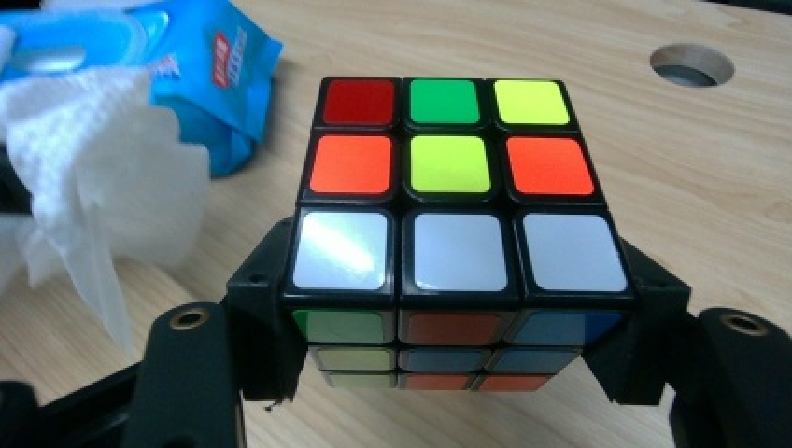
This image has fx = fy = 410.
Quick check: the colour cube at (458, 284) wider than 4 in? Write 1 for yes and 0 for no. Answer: 0
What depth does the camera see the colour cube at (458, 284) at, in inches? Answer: about 2.7 in
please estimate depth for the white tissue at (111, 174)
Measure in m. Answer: about 0.146 m
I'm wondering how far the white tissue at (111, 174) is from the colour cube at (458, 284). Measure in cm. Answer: about 14.1 cm
